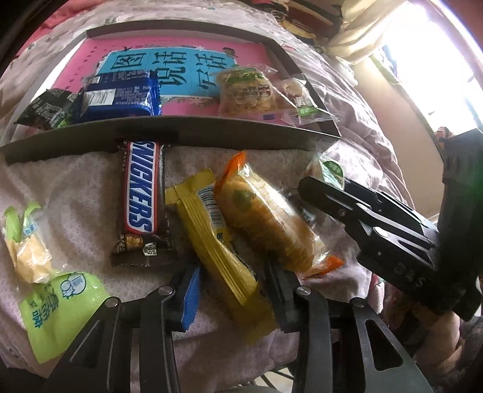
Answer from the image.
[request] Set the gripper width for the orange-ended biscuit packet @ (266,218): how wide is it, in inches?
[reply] about 1.3 in
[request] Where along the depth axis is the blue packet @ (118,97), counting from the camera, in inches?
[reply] about 3.5 in
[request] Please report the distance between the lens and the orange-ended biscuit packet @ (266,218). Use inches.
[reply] about 3.9 in
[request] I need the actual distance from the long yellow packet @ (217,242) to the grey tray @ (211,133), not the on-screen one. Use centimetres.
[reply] about 6.9 cm
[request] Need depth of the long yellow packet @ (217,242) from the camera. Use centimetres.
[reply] about 9.6 cm
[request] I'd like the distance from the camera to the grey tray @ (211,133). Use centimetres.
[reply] about 11.4 cm
